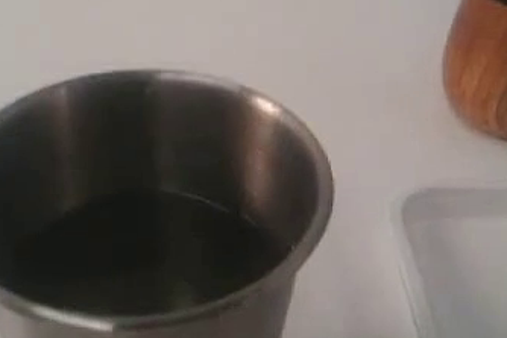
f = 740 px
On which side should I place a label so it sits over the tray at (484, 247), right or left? right
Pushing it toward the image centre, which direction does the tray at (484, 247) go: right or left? left
